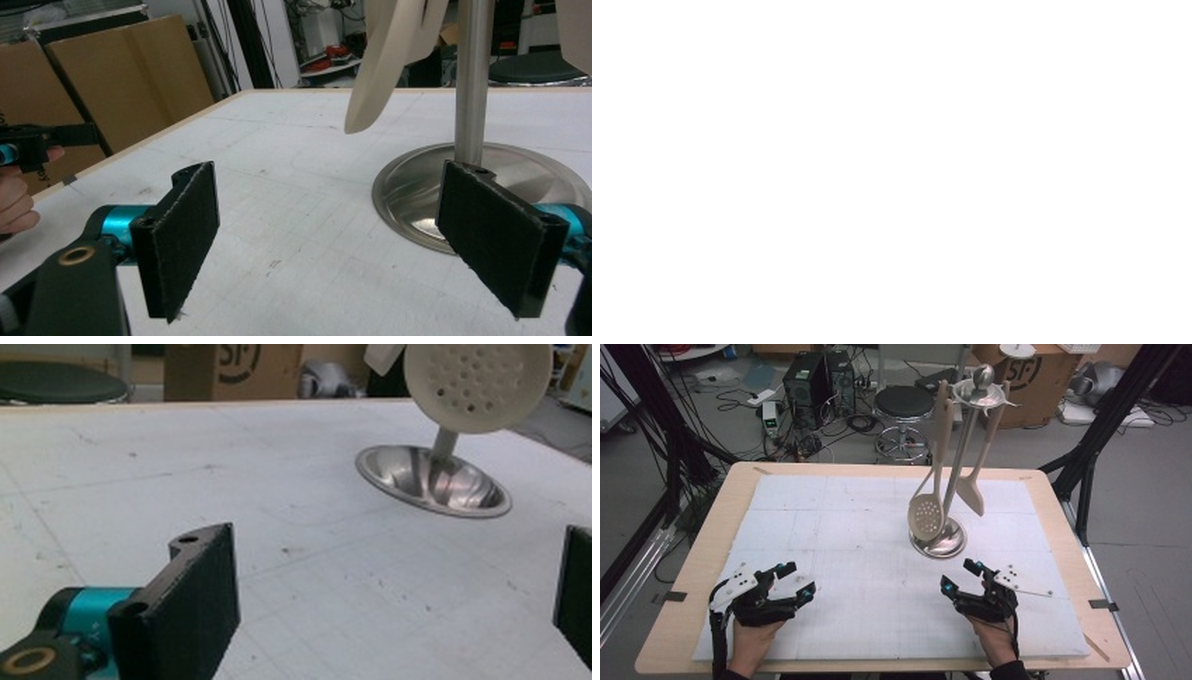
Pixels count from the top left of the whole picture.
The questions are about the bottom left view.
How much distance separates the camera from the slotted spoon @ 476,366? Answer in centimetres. 37.2cm.
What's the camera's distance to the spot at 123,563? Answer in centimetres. 25.0cm.
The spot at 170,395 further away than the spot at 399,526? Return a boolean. True
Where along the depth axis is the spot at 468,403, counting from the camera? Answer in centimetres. 38.1cm.
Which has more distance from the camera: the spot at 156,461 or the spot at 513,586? The spot at 156,461.
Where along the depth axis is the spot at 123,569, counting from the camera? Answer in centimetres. 24.5cm.
